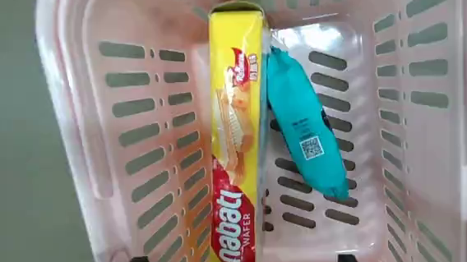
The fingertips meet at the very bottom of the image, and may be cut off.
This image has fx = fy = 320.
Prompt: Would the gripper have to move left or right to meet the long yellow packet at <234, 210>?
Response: Left.

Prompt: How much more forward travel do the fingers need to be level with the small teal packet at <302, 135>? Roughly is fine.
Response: 9 centimetres.

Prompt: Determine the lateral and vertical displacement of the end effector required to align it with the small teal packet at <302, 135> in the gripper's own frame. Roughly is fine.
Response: 4 centimetres to the right and 5 centimetres up.

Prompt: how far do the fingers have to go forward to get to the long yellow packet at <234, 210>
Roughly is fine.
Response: 5 centimetres.

